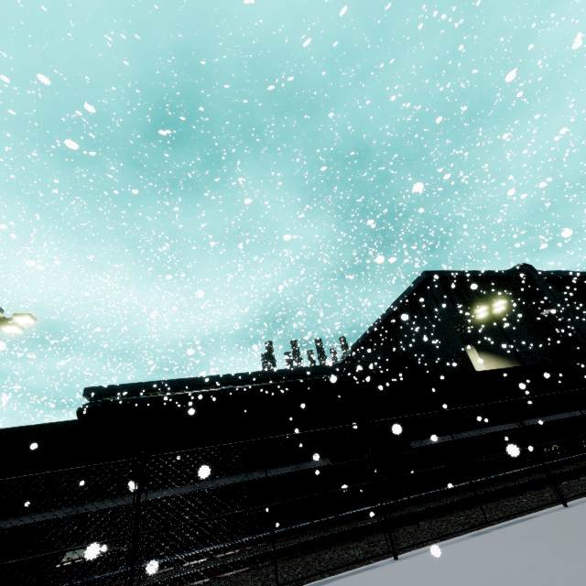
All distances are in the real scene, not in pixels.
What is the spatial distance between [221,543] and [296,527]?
8.99 ft

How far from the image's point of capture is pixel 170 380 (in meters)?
26.7

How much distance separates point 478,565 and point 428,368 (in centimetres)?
2766

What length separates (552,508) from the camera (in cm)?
622

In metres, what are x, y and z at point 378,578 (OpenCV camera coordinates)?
(1.28, 4.26, 4.38)

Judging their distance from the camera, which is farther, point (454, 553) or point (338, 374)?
point (338, 374)

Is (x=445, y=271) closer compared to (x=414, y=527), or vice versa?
(x=414, y=527)

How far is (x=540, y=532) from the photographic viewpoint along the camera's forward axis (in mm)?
4910

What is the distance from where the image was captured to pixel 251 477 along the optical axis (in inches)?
379

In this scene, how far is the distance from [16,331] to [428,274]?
97.9 ft

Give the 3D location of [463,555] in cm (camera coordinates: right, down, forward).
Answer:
(268, 412, 460)

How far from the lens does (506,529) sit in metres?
5.41

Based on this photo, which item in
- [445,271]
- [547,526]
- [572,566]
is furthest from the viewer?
[445,271]

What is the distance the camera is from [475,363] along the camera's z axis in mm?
23766

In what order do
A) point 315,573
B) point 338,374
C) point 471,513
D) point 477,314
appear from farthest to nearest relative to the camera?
point 338,374
point 477,314
point 471,513
point 315,573

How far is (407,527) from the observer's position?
20.4 feet

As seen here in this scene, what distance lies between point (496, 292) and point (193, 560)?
109 feet

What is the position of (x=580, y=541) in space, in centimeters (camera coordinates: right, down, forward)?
(444, 385, 454)

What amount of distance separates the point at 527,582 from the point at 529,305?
3329cm

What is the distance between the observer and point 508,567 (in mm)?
3842

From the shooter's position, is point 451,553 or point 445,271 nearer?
point 451,553

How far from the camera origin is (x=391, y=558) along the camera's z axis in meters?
5.07

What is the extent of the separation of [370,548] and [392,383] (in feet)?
25.7
